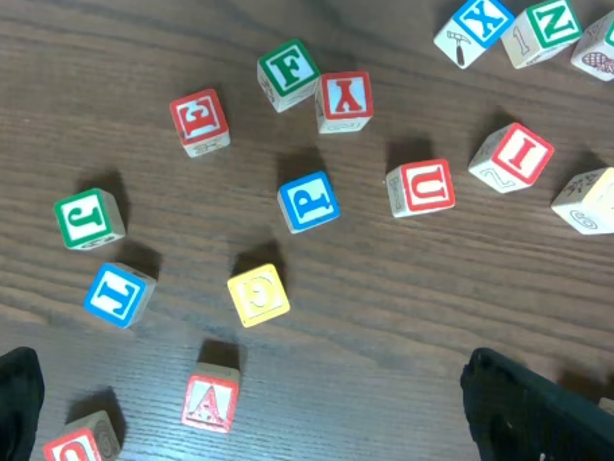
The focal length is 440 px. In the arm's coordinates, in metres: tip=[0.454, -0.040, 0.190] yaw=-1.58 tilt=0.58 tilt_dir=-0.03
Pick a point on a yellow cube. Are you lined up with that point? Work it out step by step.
Yellow cube: at (255, 286)
Where the gripper would land: (242, 309)
Gap right in the picture ≈ 0.008 m
Gap up in the picture ≈ 0.014 m
Picture right, in the arm's axes = (cos(yaw), sin(yaw)) = (cos(-1.58), sin(-1.58)) = (-0.009, -1.000)
Picture up, in the arm's axes = (-sin(yaw), cos(yaw)) = (1.000, -0.009)
Move = gap right × picture right + gap up × picture up = 0.008 × (-0.009, -1.000) + 0.014 × (1.000, -0.009) = (0.014, -0.008) m
New position = tip + move = (0.454, -0.040) + (0.014, -0.008) = (0.468, -0.048) m
Distance to move = √(0.014² + (-0.008)²) = 0.016 m
Lined up (within 0.02 m)? 0.016 < 0.02, so yes
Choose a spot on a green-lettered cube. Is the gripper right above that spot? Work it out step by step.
Green-lettered cube: at (88, 210)
Where the gripper would land: (242, 309)
Gap right in the picture ≈ -0.095 m
Gap up in the picture ≈ 0.058 m
Picture right, in the arm's axes = (cos(yaw), sin(yaw)) = (cos(-1.58), sin(-1.58)) = (-0.009, -1.000)
Picture up, in the arm's axes = (-sin(yaw), cos(yaw)) = (1.000, -0.009)
Move = gap right × picture right + gap up × picture up = -0.095 × (-0.009, -1.000) + 0.058 × (1.000, -0.009) = (0.059, 0.094) m
New position = tip + move = (0.454, -0.040) + (0.059, 0.094) = (0.513, 0.054) m
Distance to move = √(0.059² + 0.094²) = 0.111 m
Lined up (within 0.02 m)? 0.111 ≥ 0.02, so no
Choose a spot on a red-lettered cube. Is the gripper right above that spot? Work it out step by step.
Red-lettered cube: at (195, 109)
Where the gripper would land: (242, 309)
Gap right in the picture ≈ -0.030 m
Gap up in the picture ≈ 0.122 m
Picture right, in the arm's axes = (cos(yaw), sin(yaw)) = (cos(-1.58), sin(-1.58)) = (-0.009, -1.000)
Picture up, in the arm's axes = (-sin(yaw), cos(yaw)) = (1.000, -0.009)
Move = gap right × picture right + gap up × picture up = -0.030 × (-0.009, -1.000) + 0.122 × (1.000, -0.009) = (0.122, 0.029) m
New position = tip + move = (0.454, -0.040) + (0.122, 0.029) = (0.576, -0.011) m
Distance to move = √(0.122² + 0.029²) = 0.125 m
Lined up (within 0.02 m)? 0.125 ≥ 0.02, so no
